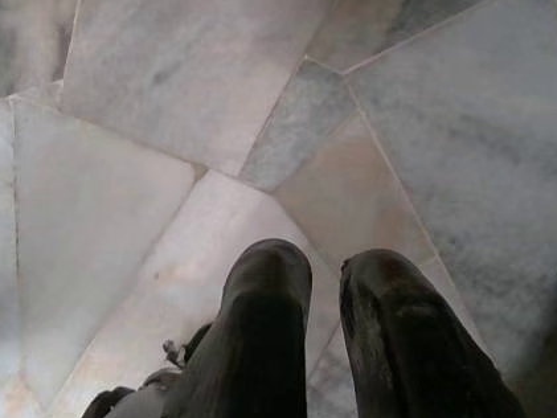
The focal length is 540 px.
Range to the spot at (388,113) in centimeters?

65.5 cm

i need the depth for the spot at (48,192)
Give it in centimeters.

62.8 cm

What's the depth of the spot at (78,372) in this frame in centimeters?

61.5 cm

Could you check if the floor at (181,85) is closer to the camera than 140 cm? Write 1 for yes and 0 for no.

1

How far are the spot at (3,327) and the floor at (181,85) from each other in centimeters?

35.2 cm

Could you estimate how far the spot at (29,307) is from the camera in centimeters?

61.8 cm

Please report the distance between the lens and the spot at (545,65). Give it in centimeters.

67.1 cm

